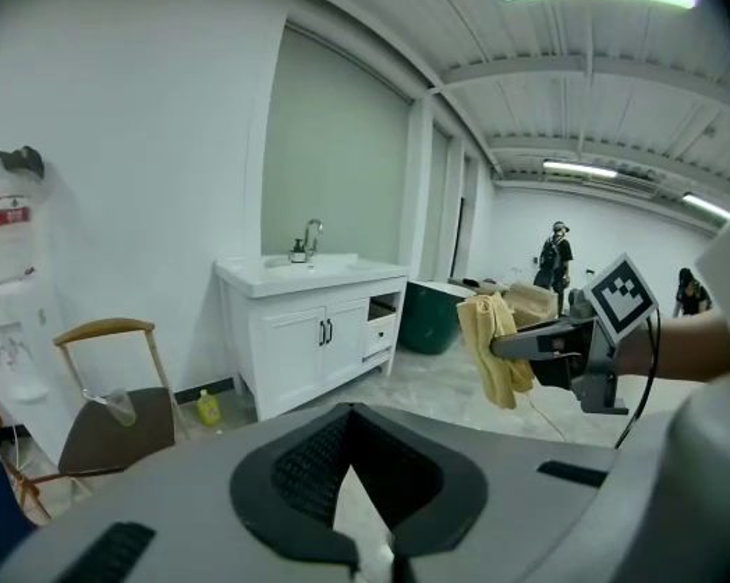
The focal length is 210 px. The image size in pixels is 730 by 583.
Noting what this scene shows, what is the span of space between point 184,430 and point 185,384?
0.377 metres

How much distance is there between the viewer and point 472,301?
255 millimetres

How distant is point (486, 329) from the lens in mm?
236

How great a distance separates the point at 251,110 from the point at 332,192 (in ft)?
2.493

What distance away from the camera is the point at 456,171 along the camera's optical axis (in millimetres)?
2749

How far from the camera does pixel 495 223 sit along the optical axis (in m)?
4.431

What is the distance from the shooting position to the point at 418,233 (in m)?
2.204

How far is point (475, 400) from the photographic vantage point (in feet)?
4.317

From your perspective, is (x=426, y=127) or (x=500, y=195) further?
(x=500, y=195)

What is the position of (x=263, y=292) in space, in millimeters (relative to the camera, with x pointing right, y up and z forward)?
(-329, -3, 640)

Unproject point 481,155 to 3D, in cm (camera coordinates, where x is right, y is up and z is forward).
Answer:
(219.3, 253.8, 330.9)

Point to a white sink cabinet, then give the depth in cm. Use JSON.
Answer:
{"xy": [311, 338], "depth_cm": 89.3}

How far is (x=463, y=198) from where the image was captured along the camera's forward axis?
11.540 ft

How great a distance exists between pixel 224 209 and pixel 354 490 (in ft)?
4.770

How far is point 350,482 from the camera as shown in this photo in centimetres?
72.9

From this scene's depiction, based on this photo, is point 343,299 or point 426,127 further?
point 426,127

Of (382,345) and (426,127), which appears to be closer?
(382,345)

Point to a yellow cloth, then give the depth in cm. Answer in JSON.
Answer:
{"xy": [482, 336], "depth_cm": 24.1}

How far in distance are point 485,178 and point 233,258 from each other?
464.0cm
